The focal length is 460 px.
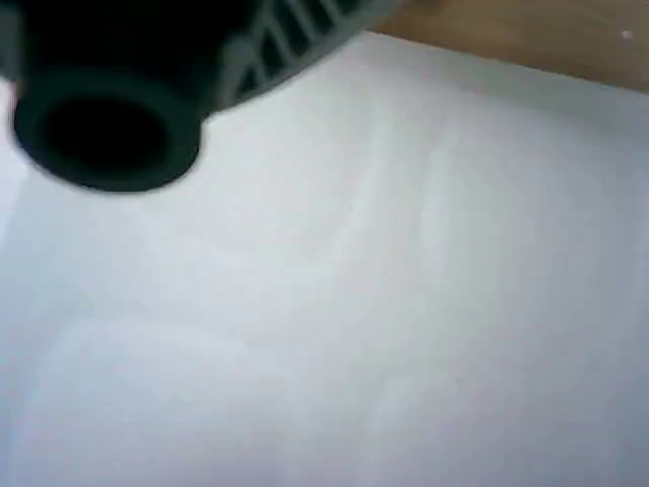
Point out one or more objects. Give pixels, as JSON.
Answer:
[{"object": "black sleeve", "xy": [102, 137]}]

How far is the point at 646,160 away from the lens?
228 mm
